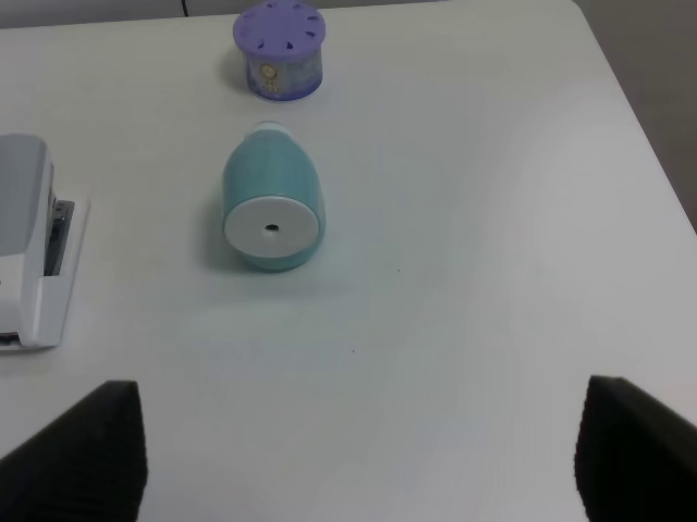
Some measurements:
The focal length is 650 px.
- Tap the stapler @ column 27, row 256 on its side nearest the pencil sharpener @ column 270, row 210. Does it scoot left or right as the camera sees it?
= left
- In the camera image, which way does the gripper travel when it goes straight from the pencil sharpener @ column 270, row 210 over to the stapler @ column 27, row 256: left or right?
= left
